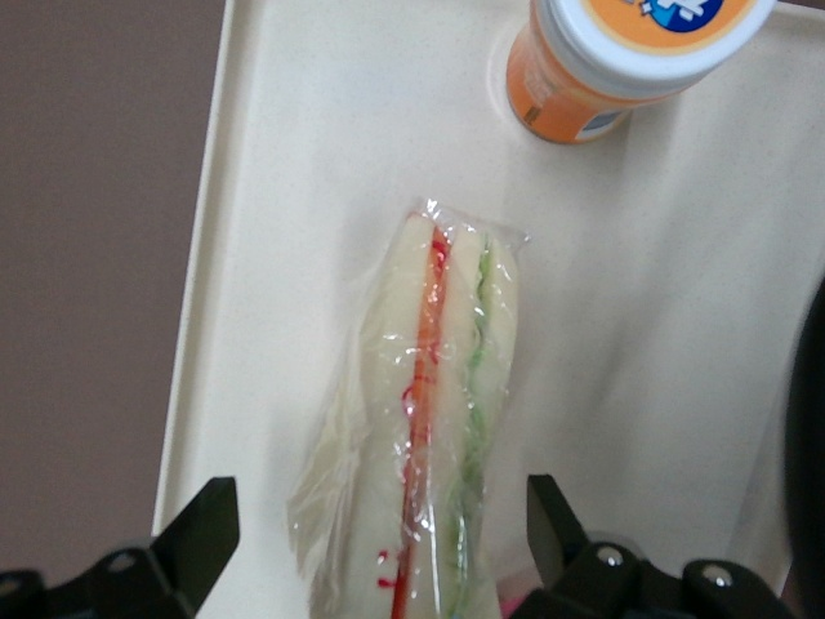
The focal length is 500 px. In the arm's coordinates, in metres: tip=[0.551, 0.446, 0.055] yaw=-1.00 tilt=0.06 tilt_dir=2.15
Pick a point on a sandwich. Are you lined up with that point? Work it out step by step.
Sandwich: at (445, 388)
Spot straight below the gripper: (386, 480)
Gap right in the picture ≈ 0.019 m
Gap up in the picture ≈ 0.027 m
Picture right, in the arm's axes = (cos(yaw), sin(yaw)) = (cos(-1.00), sin(-1.00)) = (0.540, -0.841)
Picture up, in the arm's axes = (-sin(yaw), cos(yaw)) = (0.841, 0.540)
Move = gap right × picture right + gap up × picture up = 0.019 × (0.540, -0.841) + 0.027 × (0.841, 0.540) = (0.033, -0.001) m
Goal = tip + move = (0.551, 0.446) + (0.033, -0.001) = (0.584, 0.445) m
Length of the move = √(0.033² + (-0.001)²) = 0.033 m
Lined up (within 0.02 m)? 0.033 ≥ 0.02, so no
